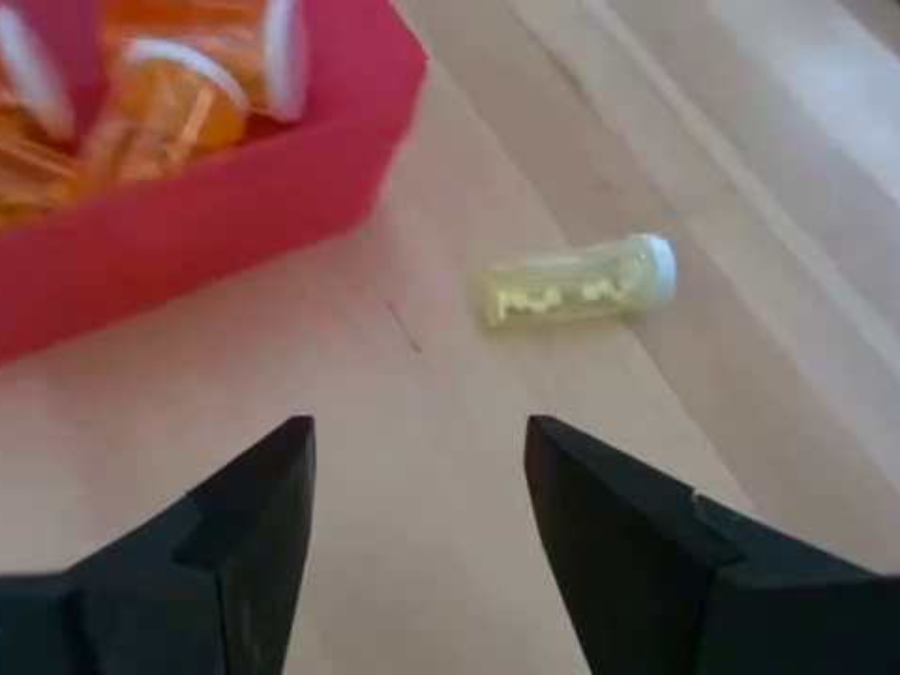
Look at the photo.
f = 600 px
- Would taping a card over the left half of the image leave the yellow-green vial mostly uncovered?
- yes
- Gripper shoves the yellow-green vial sideways, camera view: which way does it go, right or left?
- right
